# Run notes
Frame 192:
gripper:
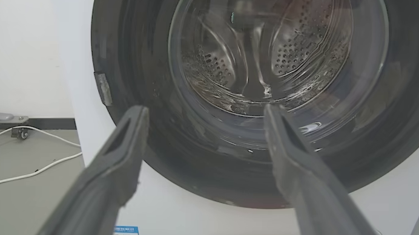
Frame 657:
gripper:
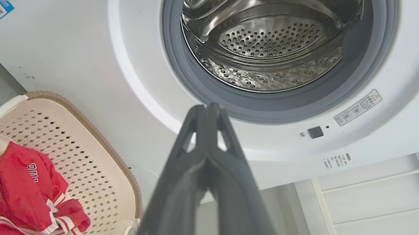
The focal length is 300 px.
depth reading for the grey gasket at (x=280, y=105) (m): 0.54
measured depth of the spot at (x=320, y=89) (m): 0.51
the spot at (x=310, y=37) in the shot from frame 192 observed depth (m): 0.44
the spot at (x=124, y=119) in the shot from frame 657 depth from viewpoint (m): 0.57
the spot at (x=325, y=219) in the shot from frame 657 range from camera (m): 1.81
